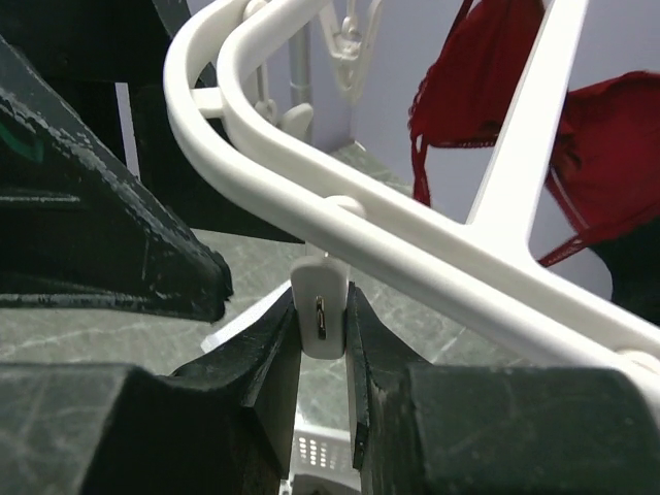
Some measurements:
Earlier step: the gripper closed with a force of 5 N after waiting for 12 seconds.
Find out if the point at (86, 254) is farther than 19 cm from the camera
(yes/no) No.
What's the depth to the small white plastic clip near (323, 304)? About 11.8 cm.
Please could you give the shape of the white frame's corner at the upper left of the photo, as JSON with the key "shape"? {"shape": "rounded"}
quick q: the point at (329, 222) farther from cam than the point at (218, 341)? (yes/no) No.
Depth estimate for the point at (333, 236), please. About 8.4 cm.
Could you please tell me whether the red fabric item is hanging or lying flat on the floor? Hanging up.
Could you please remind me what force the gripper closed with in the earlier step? The gripper closed with a force of 5 N.
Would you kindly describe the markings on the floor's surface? The floor is greyish with lighter, marble-like streaks and patches.
